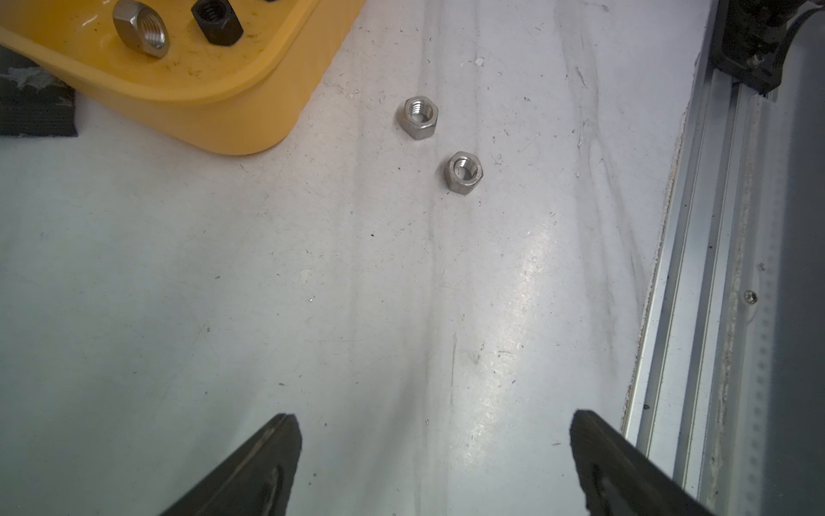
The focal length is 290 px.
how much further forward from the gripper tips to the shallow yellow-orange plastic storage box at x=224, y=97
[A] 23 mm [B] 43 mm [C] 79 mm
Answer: [C]
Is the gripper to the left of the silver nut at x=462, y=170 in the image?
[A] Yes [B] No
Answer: [A]
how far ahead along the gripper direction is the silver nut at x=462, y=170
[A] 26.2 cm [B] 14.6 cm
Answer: [B]
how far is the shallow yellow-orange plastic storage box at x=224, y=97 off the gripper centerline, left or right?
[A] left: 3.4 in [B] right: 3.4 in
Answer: [A]
